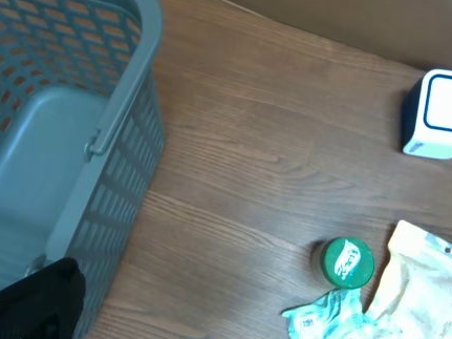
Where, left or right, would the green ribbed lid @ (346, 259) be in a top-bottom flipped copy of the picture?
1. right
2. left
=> 1. right
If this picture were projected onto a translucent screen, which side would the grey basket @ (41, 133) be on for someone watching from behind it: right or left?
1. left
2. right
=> 2. right
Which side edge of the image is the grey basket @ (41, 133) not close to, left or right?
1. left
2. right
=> 2. right
